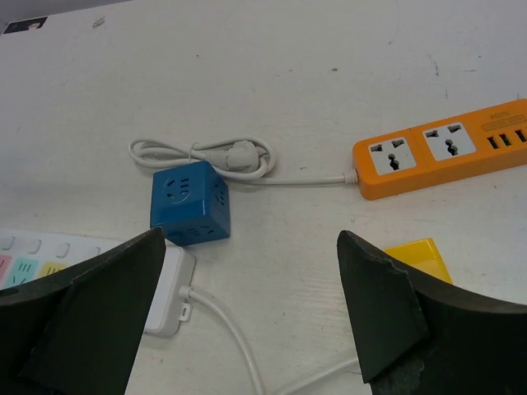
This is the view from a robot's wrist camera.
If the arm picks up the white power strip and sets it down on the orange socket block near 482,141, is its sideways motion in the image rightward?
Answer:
yes
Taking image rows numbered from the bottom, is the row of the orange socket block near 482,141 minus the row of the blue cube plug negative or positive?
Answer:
positive
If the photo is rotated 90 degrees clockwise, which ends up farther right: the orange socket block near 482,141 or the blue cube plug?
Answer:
the orange socket block
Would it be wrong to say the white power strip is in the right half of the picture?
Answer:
yes
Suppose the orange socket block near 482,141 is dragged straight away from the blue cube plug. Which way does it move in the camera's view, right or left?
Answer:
right
